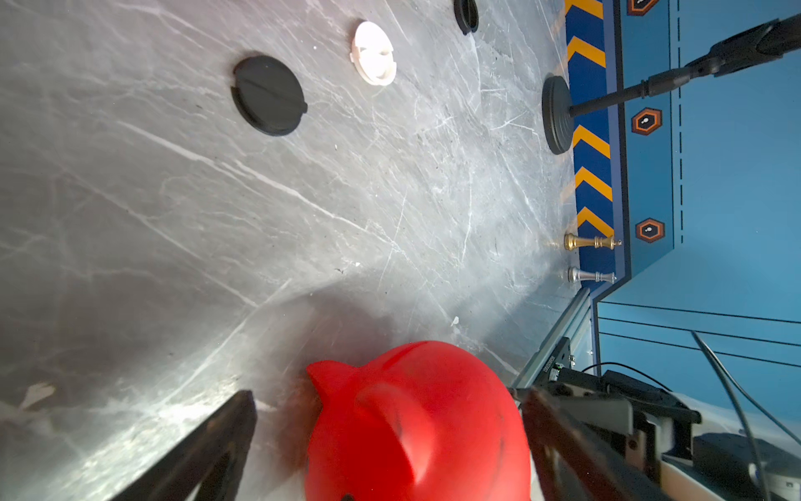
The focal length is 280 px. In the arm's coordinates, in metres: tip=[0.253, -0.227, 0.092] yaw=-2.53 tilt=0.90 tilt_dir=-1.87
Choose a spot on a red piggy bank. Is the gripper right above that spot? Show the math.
Red piggy bank: pixel (418, 433)
Going straight down, the gripper lands at: (288, 349)
Error right in the image ≈ 0.015 m
Error up in the image ≈ -0.015 m
Image right, in the arm's axes = (cos(yaw), sin(yaw)) = (cos(-2.53), sin(-2.53)) = (-0.819, -0.574)
Image up, in the arm's axes = (-sin(yaw), cos(yaw)) = (0.574, -0.819)
Move = error right · image right + error up · image up = 0.015 · (-0.819, -0.574) + (-0.015) · (0.574, -0.819) = (-0.021, 0.004) m
Goal = tip + move = (0.253, -0.227) + (-0.021, 0.004) = (0.232, -0.223) m
Distance to move = √((-0.021)² + 0.004²) = 0.021 m
Lined up (within 0.02 m)? 0.021 ≥ 0.02, so no
